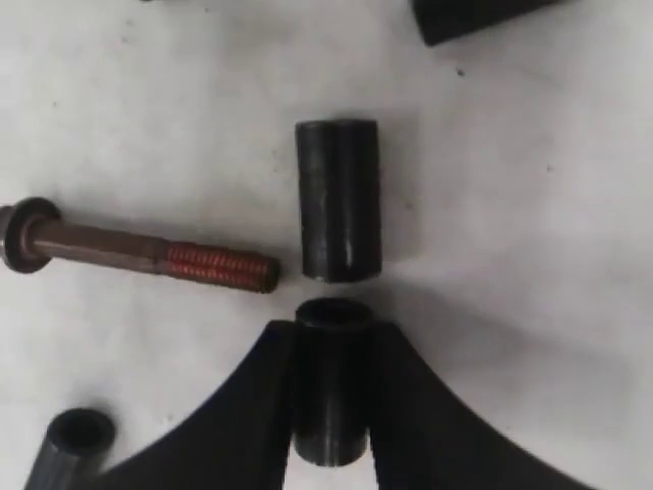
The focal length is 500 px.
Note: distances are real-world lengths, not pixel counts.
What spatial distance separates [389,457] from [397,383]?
0.59 inches

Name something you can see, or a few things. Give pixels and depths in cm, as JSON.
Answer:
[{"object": "red-threaded bolt", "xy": [133, 247], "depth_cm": 12.6}, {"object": "black sleeve", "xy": [333, 408], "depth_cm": 10.9}]

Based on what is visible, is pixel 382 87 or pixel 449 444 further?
pixel 382 87

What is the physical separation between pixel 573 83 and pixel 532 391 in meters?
0.068

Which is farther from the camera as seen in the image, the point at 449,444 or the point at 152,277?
the point at 152,277

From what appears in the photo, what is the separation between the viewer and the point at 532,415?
11.7cm

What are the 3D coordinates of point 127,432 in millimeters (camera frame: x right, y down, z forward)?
(-59, 61, 149)

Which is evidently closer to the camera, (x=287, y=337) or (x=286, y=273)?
(x=287, y=337)

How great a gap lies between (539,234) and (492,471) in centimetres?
6.0

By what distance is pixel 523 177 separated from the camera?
0.108m

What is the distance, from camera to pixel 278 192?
12.3 centimetres

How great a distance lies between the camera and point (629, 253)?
0.346 ft

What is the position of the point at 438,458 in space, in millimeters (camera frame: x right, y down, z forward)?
(14, 30, 66)

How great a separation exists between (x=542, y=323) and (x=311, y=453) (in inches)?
2.32

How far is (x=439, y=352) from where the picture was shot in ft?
0.393

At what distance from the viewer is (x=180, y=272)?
0.124 metres

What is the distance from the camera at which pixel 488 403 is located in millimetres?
119

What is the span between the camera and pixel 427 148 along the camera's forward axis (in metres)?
0.112
